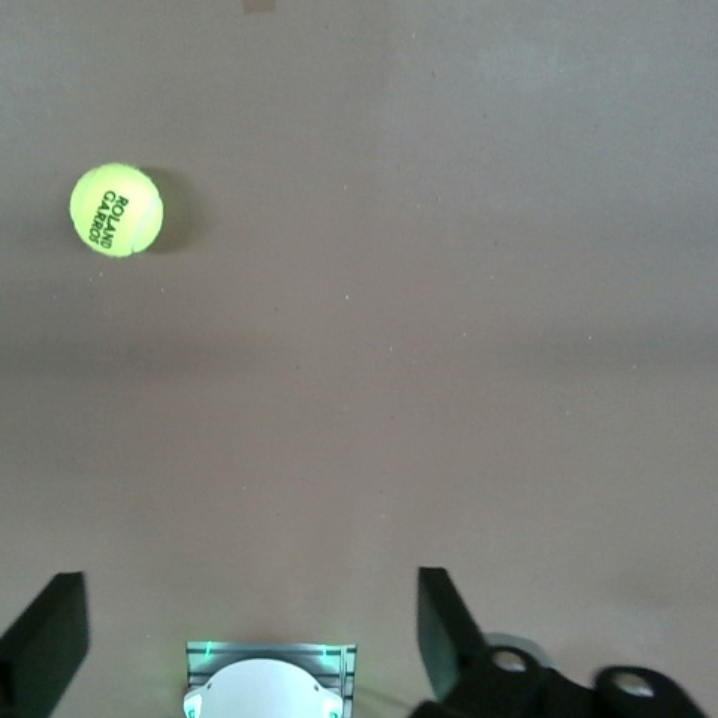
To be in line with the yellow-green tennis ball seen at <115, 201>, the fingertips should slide 4.6 in to the left.
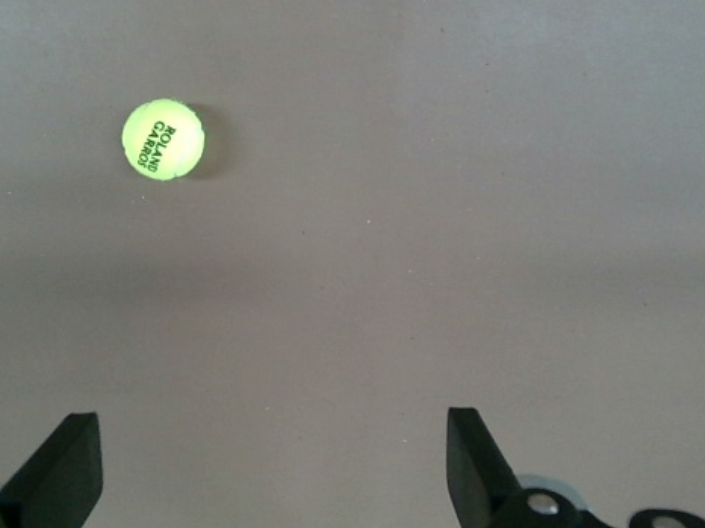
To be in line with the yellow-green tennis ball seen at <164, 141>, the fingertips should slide 4.5 in to the left.
